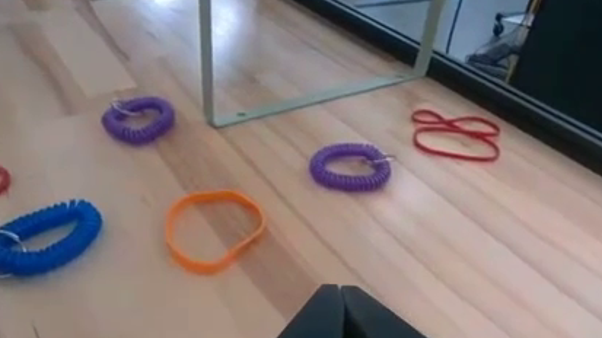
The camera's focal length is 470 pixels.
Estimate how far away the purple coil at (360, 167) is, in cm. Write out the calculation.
Real size ≈ 5.3 cm
Opposite edges: (311, 167), (389, 167)
Size in the image = 389 − 311 = 78 px
Depth = focal length × real size / size in the image = 470 × 5.3 / 78 = 31.9 cm
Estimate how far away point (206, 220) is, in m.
0.271
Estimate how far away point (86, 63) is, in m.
0.409
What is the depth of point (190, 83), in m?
0.397
